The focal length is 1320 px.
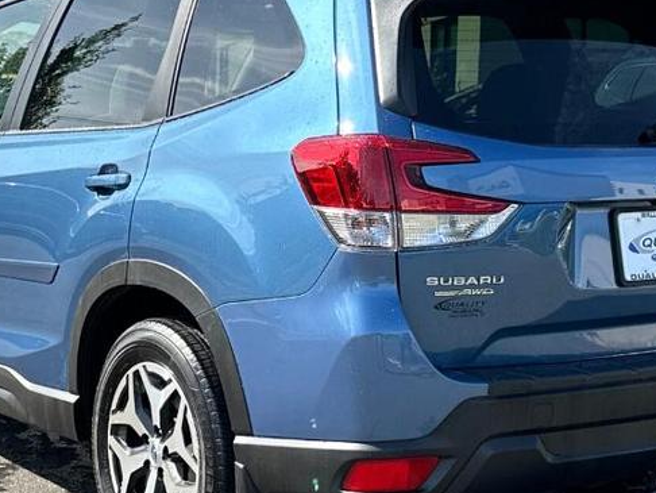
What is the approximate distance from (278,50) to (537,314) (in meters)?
1.01

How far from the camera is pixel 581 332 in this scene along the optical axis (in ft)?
11.1

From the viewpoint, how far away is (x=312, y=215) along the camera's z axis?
3257mm

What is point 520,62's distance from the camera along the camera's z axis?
11.4ft

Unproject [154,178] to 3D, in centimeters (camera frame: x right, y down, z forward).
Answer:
(-50, -19, 379)

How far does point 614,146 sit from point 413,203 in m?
0.65

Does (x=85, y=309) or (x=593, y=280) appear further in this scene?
(x=85, y=309)

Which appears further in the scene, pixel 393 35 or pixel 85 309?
pixel 85 309

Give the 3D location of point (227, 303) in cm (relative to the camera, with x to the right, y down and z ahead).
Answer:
(-26, 15, 346)

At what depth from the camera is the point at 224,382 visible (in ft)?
11.5

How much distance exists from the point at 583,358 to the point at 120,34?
1900 mm

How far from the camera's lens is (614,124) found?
11.6 ft

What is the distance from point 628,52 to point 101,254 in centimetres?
164

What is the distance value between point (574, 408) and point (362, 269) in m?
0.66

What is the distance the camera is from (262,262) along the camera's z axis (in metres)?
3.36

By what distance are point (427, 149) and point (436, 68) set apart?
261 millimetres

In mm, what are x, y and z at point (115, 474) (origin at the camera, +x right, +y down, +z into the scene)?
(-652, 699, 4015)

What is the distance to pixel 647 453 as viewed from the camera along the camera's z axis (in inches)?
136

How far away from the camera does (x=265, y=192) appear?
3.39m

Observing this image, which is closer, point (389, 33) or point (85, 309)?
point (389, 33)

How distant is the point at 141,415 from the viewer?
12.8 ft
